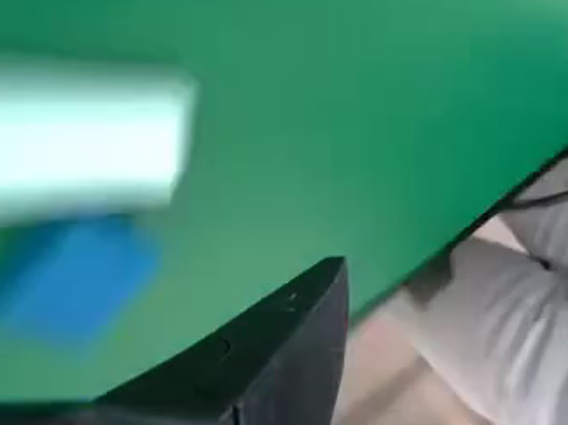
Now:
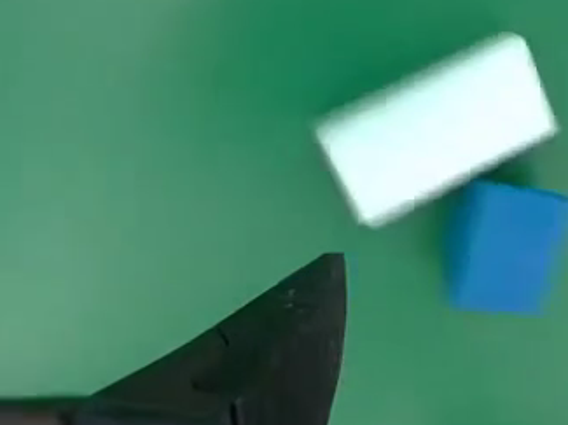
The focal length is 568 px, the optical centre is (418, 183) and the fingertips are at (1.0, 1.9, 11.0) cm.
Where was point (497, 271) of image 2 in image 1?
[55, 307]
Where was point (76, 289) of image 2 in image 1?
out of view
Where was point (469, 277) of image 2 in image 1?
[17, 306]
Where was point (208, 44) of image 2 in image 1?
out of view
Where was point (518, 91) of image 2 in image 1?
[160, 141]
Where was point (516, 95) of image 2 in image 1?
[156, 144]
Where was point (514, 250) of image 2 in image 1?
[83, 291]
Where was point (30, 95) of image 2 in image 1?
out of view
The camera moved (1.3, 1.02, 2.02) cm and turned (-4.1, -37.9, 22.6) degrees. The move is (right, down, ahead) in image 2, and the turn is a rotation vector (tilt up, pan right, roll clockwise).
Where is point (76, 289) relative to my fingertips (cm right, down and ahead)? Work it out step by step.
Match in image 1: out of view, so can't triangulate
Depth ~ 15.9 cm
Right of the camera = (x - centre x) * depth / focal length = (76 - 418) * 15.9 / 568 = -9.6 cm
Down from the camera = (y - centre y) * depth / focal length = (289 - 183) * 15.9 / 568 = 3.0 cm
Offset = (right, down, depth) - fingertips = (-9.6, 3.0, 15.9) - (1.0, 1.9, 11.0) = (-10.6, 1.1, 4.9) cm
If I closed now, would that point be between the fingertips? no
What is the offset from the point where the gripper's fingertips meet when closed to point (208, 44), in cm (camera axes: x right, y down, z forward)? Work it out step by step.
Match in image 1: out of view, so can't triangulate
Depth ~ 14.5 cm
Right of the camera = (x - centre x) * depth / focal length = (208 - 418) * 14.5 / 568 = -5.4 cm
Down from the camera = (y - centre y) * depth / focal length = (44 - 183) * 14.5 / 568 = -3.5 cm
Offset = (right, down, depth) - fingertips = (-5.4, -3.5, 14.5) - (1.0, 1.9, 11.0) = (-6.4, -5.4, 3.5) cm
If I closed now, would that point be between the fingertips? no
